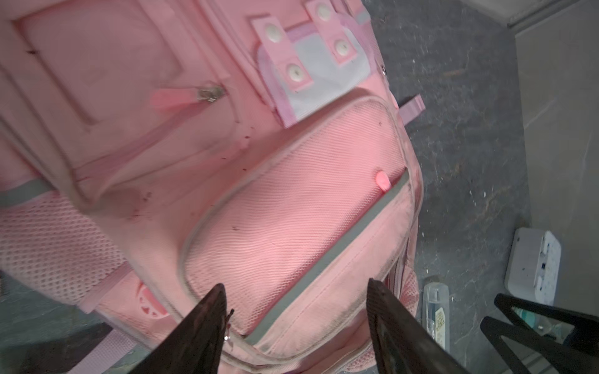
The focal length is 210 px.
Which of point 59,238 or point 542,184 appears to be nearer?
point 59,238

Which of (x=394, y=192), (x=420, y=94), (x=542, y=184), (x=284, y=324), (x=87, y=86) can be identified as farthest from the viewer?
(x=542, y=184)

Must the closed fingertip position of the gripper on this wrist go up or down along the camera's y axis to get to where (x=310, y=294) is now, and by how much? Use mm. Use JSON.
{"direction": "down", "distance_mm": 36}

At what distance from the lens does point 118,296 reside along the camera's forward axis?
0.152 m

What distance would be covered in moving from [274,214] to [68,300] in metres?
0.146

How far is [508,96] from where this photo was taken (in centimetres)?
49.8

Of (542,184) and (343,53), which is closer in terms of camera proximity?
(343,53)

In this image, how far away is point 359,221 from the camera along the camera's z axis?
190 millimetres

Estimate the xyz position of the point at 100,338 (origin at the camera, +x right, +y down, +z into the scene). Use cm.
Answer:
(-17.1, 12.8, 18.1)

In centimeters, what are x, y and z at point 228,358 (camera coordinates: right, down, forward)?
(-5.1, 12.3, 15.4)

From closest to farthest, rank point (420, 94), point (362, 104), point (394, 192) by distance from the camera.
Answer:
point (362, 104) < point (394, 192) < point (420, 94)

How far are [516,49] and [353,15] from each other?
617 millimetres

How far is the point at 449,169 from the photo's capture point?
38.4cm

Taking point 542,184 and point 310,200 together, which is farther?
point 542,184

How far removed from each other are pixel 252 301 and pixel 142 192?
10.0cm

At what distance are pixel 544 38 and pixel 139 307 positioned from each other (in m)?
0.878

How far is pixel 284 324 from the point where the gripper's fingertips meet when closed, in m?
0.083

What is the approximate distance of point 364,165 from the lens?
194mm

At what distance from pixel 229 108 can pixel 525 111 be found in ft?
2.455

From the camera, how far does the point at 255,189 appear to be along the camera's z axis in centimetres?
14.2

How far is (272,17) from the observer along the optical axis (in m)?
0.165

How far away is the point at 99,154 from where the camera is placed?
12.6 cm

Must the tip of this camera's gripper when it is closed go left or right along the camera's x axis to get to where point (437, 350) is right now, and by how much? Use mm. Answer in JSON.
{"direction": "right", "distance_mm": 37}

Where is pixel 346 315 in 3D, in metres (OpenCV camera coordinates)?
(0.044, 0.114, 0.189)

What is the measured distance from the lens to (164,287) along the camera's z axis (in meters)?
0.131

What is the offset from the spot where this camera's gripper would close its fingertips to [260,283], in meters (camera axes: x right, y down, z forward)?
(-0.027, 0.018, 0.053)

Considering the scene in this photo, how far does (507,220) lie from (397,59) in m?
0.407
